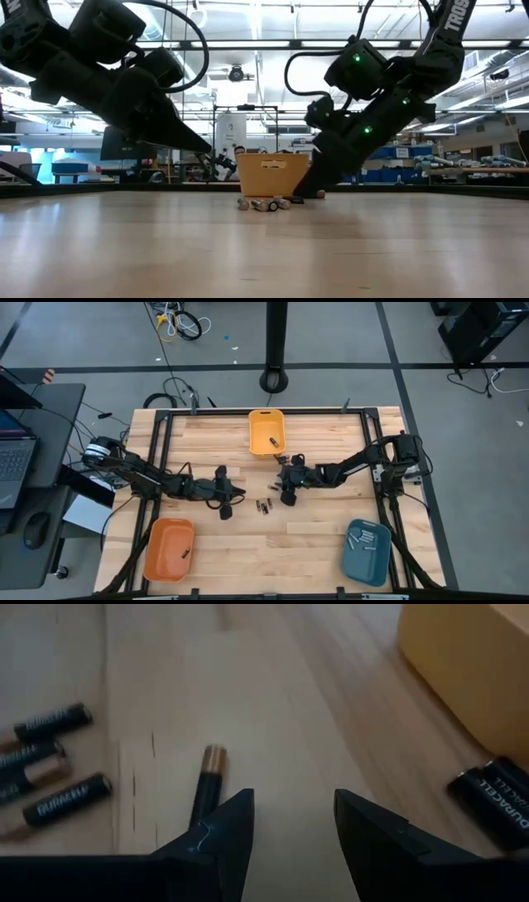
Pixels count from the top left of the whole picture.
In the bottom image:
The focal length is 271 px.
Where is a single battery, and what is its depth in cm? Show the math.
Pixel: (206, 783)
Opposite edges: (198, 785), (221, 789)
Size in the image = √((221 − 198)² + (789 − 785)²) = 23 px
True size ≈ 1.0 cm
Depth = focal length × true size ÷ size in the image = 271 × 1.0 ÷ 23 = 11.8 cm
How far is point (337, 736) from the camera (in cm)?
13.5
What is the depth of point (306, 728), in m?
0.137
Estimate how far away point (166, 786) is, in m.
0.121
